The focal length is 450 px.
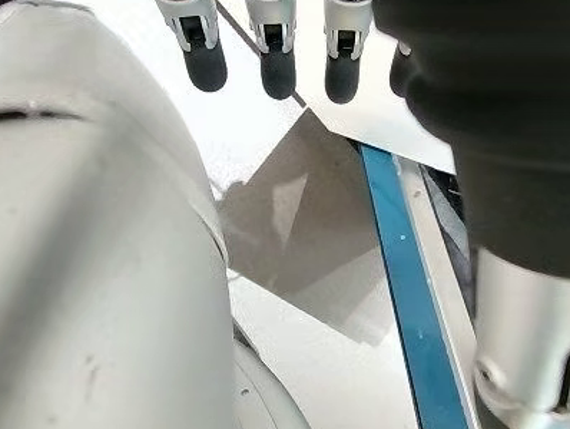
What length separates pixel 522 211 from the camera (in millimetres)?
63

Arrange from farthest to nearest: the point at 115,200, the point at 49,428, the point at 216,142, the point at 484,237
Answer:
1. the point at 216,142
2. the point at 115,200
3. the point at 49,428
4. the point at 484,237

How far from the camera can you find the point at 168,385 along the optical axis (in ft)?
0.398

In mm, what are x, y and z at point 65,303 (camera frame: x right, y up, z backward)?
(-56, -23, -121)

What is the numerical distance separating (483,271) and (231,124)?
2.182 feet

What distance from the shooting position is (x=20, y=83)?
19.2 centimetres

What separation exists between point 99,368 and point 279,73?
122 mm

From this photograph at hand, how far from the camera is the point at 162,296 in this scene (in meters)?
0.138

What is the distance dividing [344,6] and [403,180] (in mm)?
441

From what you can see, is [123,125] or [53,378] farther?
[123,125]

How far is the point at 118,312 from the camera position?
126mm

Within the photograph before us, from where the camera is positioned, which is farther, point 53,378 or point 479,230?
point 53,378

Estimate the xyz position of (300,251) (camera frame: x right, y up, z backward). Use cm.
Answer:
(3.0, -7.1, -86.6)

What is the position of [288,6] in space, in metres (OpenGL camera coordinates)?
(0.001, 0.072, -0.152)

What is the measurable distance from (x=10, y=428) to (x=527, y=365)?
0.102 metres

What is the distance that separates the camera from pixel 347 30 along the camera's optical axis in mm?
151

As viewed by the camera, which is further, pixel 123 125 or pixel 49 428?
pixel 123 125

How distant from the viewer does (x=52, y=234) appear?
0.131m

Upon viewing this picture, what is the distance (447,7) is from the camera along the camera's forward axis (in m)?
0.052

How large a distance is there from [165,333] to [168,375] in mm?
12

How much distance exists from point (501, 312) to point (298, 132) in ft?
2.283

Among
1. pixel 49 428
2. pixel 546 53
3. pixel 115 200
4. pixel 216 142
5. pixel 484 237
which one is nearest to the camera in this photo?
pixel 546 53

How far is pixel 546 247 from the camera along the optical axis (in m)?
0.065
